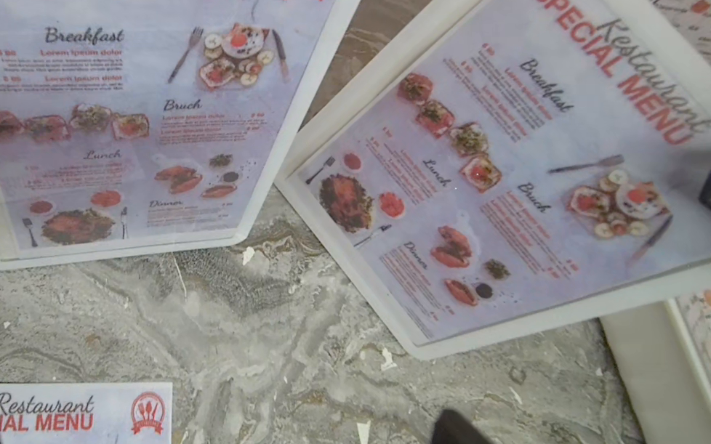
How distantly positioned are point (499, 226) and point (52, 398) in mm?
265

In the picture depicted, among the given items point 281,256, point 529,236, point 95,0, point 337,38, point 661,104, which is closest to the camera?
point 95,0

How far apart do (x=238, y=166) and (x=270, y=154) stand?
18 millimetres

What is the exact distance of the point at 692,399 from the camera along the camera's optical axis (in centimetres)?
39.9

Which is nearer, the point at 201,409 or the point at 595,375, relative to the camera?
the point at 201,409

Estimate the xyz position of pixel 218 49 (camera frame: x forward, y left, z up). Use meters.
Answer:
(0.178, 0.052, 0.062)

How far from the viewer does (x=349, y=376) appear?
0.352 m

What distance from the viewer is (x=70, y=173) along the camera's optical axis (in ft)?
0.674

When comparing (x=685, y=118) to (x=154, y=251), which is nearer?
(x=685, y=118)

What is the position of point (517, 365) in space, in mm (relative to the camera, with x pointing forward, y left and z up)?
(419, -108, -95)

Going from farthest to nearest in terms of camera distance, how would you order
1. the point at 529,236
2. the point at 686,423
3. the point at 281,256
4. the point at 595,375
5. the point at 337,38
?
1. the point at 595,375
2. the point at 686,423
3. the point at 281,256
4. the point at 529,236
5. the point at 337,38

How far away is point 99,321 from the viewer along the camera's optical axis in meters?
0.279

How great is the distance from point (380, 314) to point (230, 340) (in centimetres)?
10.9

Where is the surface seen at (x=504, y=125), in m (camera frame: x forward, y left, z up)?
(0.260, -0.067, 0.045)

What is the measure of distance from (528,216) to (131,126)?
0.669ft

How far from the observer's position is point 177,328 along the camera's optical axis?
30.2 centimetres

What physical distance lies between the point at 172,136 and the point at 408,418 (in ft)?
0.812

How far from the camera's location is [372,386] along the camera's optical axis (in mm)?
359

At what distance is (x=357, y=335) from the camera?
36.1 centimetres

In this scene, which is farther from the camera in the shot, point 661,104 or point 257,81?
point 661,104

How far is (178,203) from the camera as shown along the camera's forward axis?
0.260 m

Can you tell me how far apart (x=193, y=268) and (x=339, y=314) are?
0.106 meters

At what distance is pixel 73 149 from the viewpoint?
0.632 feet
